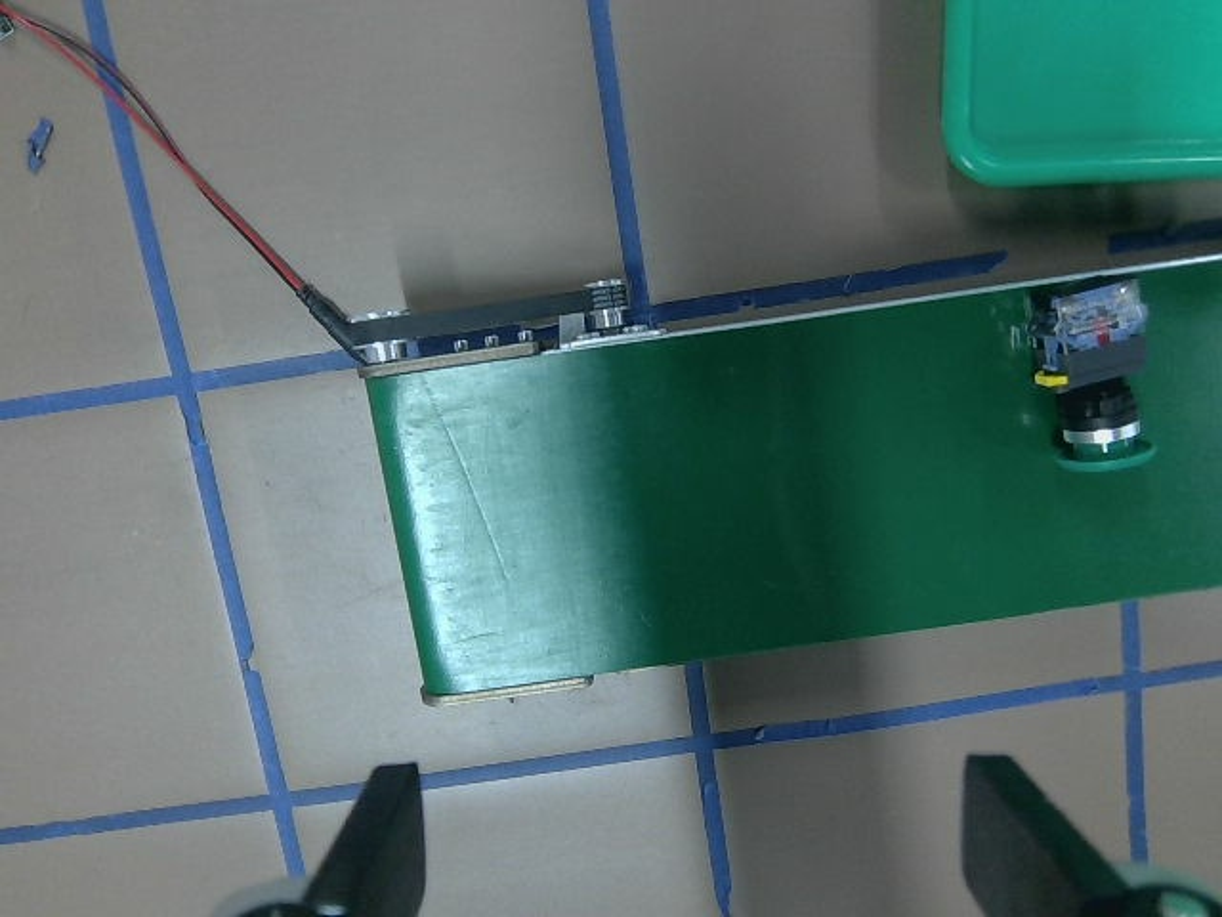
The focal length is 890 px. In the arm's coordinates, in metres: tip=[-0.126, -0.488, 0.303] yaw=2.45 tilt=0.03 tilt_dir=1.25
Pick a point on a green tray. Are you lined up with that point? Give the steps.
Green tray: pixel (1062, 90)
Spot straight below the gripper: (641, 514)
Offset right in the image: about 0.210 m
Offset up in the image: about 0.193 m
Image right, in the arm's axes = (cos(yaw), sin(yaw)) = (cos(2.45), sin(2.45)) = (-0.770, 0.638)
Image up, in the arm's axes = (-sin(yaw), cos(yaw)) = (-0.638, -0.770)
Move = offset right * image right + offset up * image up = 0.210 * (-0.770, 0.638) + 0.193 * (-0.638, -0.770) = (-0.285, -0.015) m
Goal = tip + move = (-0.126, -0.488) + (-0.285, -0.015) = (-0.411, -0.503) m
Length of the move = sqrt((-0.285)^2 + (-0.015)^2) = 0.285 m
Lined up (within 0.02 m)? 0.285 >= 0.02, so no
